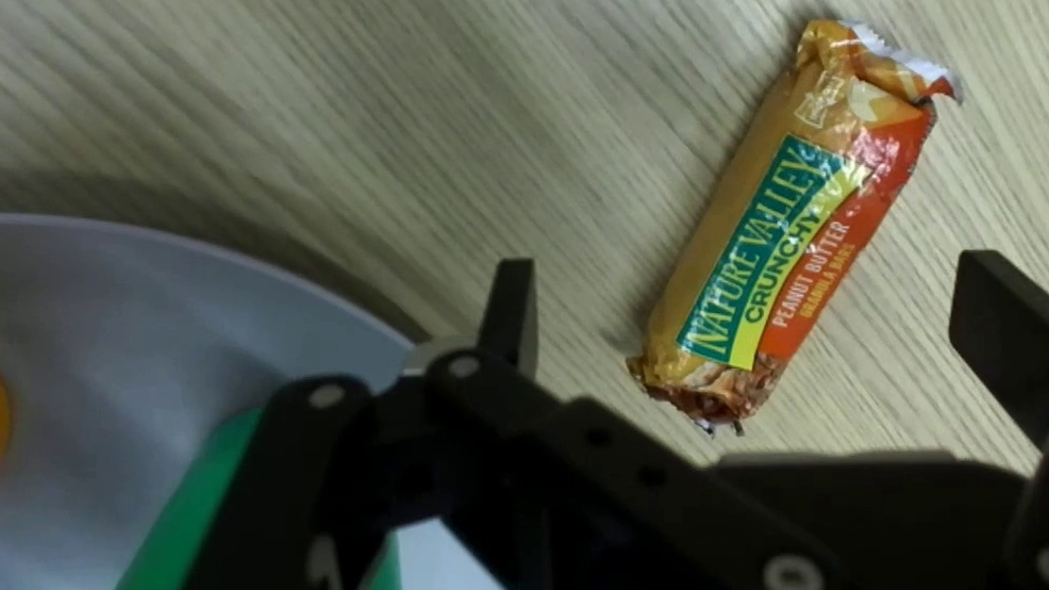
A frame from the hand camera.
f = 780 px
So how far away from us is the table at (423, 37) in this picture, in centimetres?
19
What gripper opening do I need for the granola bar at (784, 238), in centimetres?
4
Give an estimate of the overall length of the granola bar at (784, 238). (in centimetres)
11
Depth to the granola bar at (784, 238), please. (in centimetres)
20
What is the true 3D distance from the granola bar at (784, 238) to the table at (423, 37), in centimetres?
11
